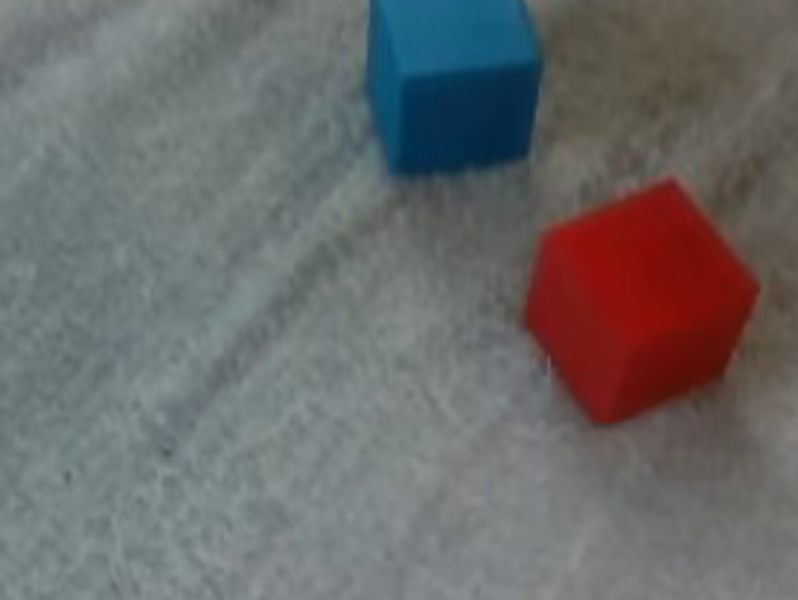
- Would you mind estimating how wide the red cube at [639, 304] is (inches)? Tell me briefly.
- About 2.0 in.
- What is the distance between the camera and the red cube at [639, 304] (inches)? Tell me briefly.
- Around 16.2 in.
- Please tell me the depth of the blue cube at [452, 53] as seen from the camera. In inches, please. Tell me briefly.
- Looks like 17.9 in.
